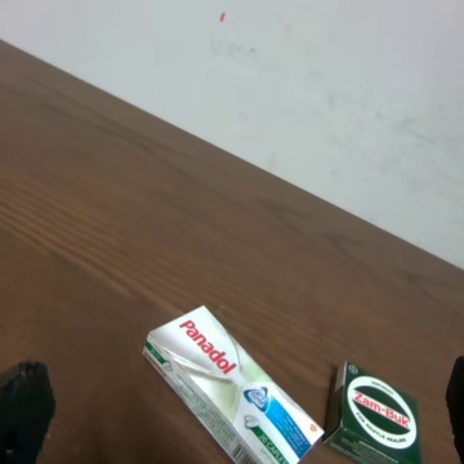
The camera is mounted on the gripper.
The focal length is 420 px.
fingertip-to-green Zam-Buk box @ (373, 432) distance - 23 cm.
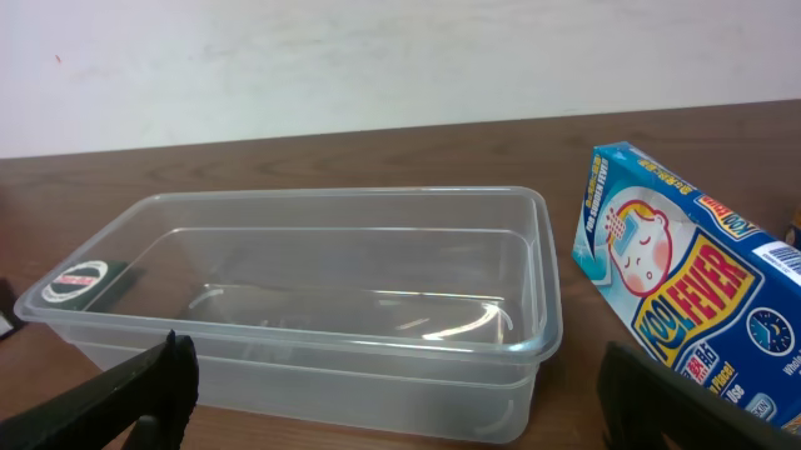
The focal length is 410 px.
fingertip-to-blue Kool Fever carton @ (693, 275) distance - 20 cm.
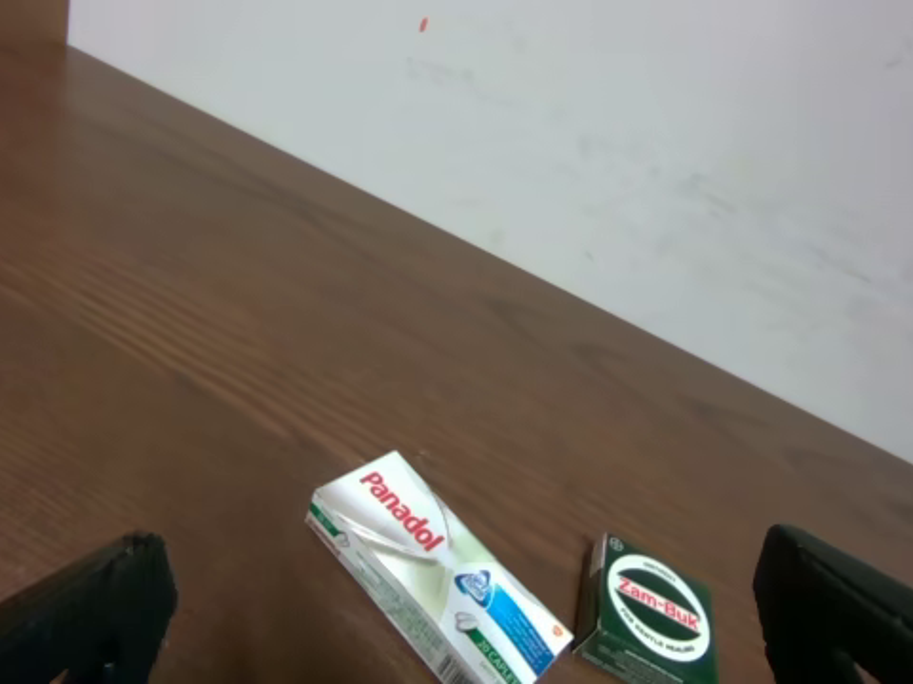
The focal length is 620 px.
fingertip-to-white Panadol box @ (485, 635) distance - 17 cm.
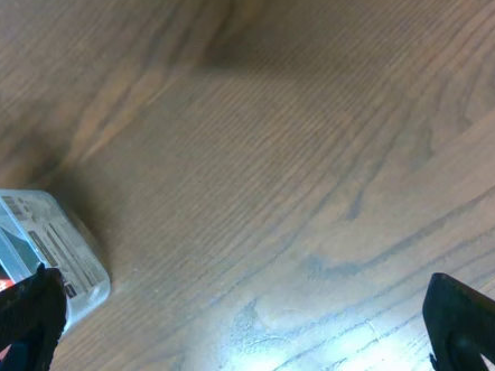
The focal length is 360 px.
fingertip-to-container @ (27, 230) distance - 21 cm.
